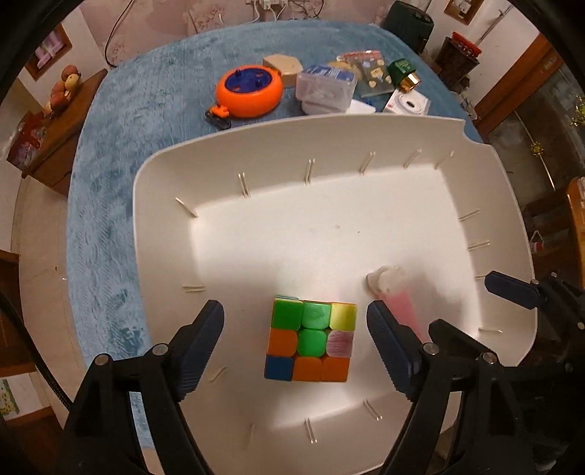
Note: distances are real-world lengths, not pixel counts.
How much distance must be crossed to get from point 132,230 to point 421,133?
294 millimetres

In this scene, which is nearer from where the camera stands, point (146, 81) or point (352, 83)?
point (352, 83)

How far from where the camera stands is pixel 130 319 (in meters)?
0.169

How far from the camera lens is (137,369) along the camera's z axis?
5.9 centimetres

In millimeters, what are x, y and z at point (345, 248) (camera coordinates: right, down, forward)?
(47, 4, 198)

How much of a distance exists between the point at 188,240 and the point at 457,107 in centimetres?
47.0

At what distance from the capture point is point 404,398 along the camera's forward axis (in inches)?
6.18

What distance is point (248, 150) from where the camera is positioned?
0.472 feet

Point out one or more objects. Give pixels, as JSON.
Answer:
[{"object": "bin", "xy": [512, 190]}]

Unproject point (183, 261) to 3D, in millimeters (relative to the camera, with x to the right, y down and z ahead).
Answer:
(-87, 14, 163)

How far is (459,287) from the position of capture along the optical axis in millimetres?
200

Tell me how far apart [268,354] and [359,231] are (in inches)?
5.29

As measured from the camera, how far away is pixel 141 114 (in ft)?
0.703

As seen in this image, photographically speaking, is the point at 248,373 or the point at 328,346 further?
the point at 248,373

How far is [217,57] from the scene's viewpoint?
0.244 meters

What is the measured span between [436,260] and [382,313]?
0.508 feet

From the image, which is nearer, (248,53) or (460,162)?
(460,162)

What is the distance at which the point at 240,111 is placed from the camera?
203 mm
